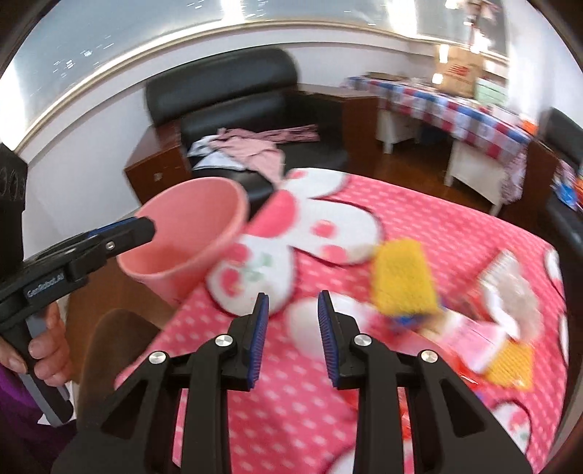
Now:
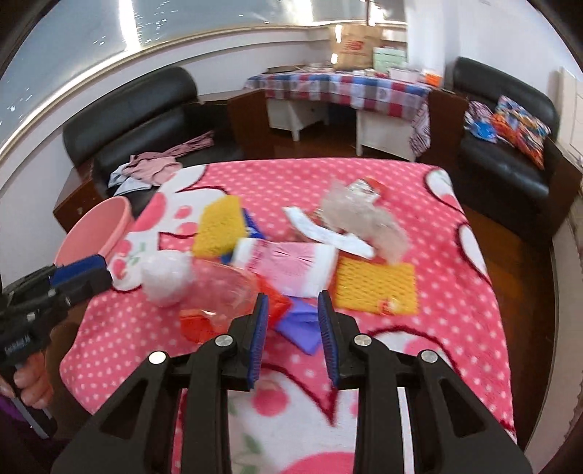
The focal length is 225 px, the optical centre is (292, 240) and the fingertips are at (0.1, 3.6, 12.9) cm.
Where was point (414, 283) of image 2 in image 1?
[531, 364]
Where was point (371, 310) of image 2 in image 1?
[503, 384]
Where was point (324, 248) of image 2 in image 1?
[501, 331]
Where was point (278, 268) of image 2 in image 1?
[470, 347]
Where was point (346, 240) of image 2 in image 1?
[510, 322]
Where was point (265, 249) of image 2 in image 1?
[466, 327]
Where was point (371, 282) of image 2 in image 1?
[509, 360]
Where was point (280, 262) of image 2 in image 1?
[473, 342]
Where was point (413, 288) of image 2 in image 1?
[530, 367]
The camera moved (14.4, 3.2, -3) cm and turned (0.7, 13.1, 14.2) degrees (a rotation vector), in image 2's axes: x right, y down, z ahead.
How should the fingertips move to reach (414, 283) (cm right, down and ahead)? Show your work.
In image 1: (531, 364)
Lens distortion: too large to triangulate
Depth by eye ≈ 19.2 cm
Right of the camera ≈ 11.8 cm
Down from the camera ≈ 4.2 cm
From the fingertips = (right, down, depth) − fingertips = (11.8, 4.2, 19.2) − (0.1, 3.6, 12.9) = (11.7, 0.6, 6.3) cm
Is that point where the fingertips would close? no
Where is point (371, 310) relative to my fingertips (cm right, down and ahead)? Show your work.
In image 1: (503, 384)
Lens distortion: too large to triangulate
Depth by eye ≈ 18.5 cm
Right of the camera ≈ 7.1 cm
Down from the camera ≈ 6.3 cm
From the fingertips = (right, down, depth) − fingertips = (7.1, 6.3, 18.5) − (0.1, 3.6, 12.9) = (7.0, 2.7, 5.6) cm
Is that point where the fingertips would close? no
